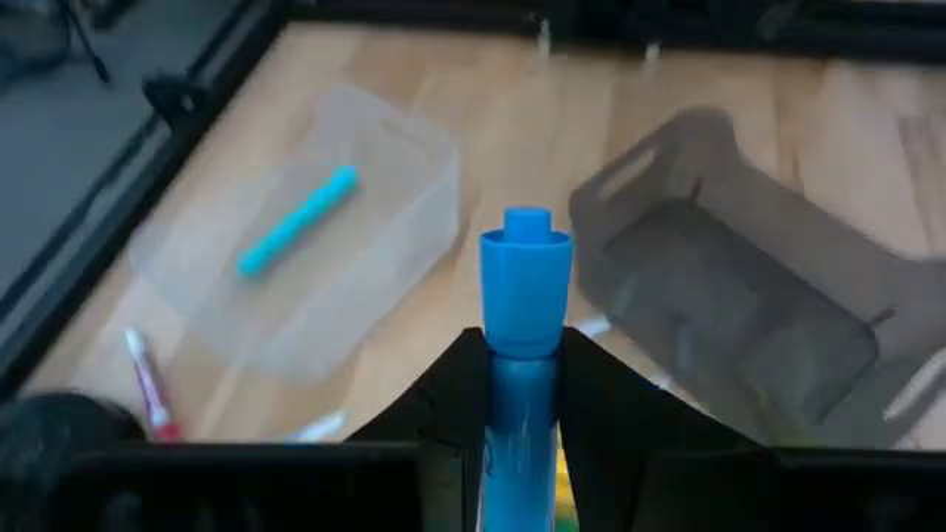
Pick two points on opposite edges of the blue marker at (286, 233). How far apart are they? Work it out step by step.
Physical size ≈ 12.1 cm
Opposite edges: (243, 273), (355, 170)
Size in the image = sqrt((355 - 243)^2 + (273 - 170)^2) = 152 px
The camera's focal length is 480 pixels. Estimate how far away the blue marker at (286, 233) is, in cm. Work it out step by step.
Distance from the camera = focal length * physical size / size in the image = 480 * 12.1 / 152 = 38.2 cm
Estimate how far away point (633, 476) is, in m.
0.067
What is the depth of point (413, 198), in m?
0.402
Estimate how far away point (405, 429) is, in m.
0.062
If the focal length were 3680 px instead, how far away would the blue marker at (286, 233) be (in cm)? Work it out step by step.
Distance from the camera = focal length * physical size / size in the image = 3680 * 12.1 / 152 = 292.9 cm
